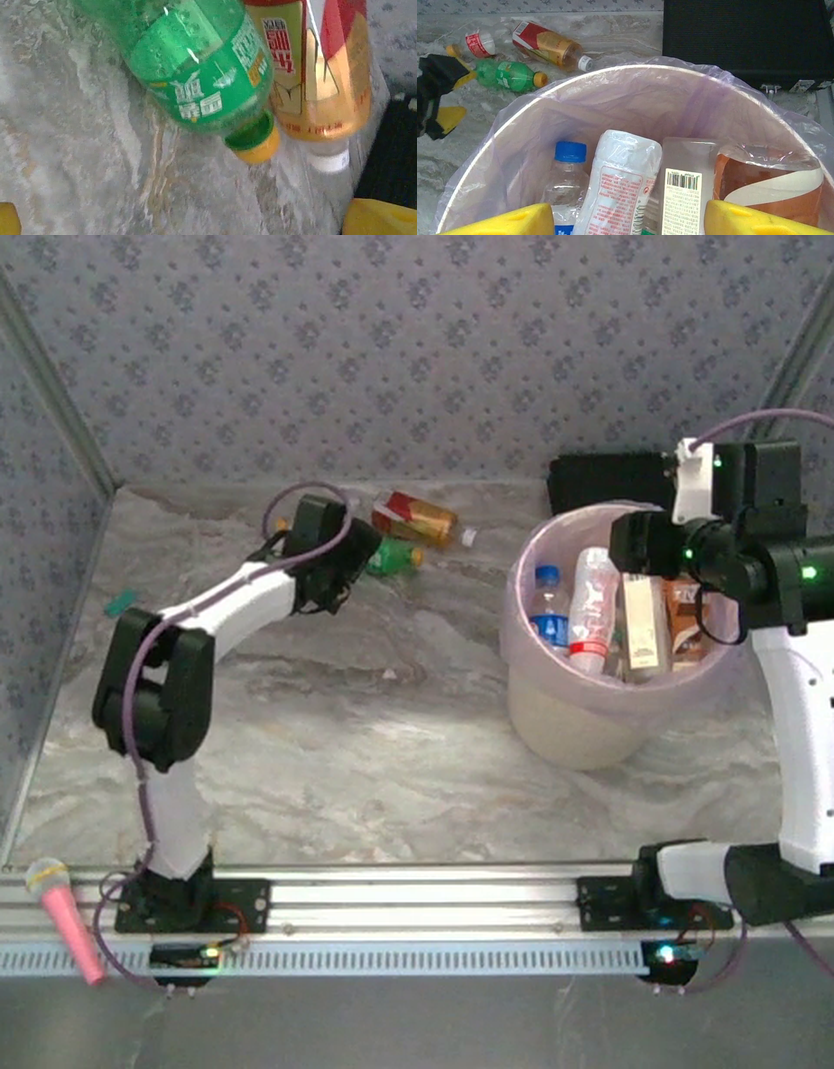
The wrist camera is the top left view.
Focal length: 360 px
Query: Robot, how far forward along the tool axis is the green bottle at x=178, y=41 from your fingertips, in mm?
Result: 66 mm
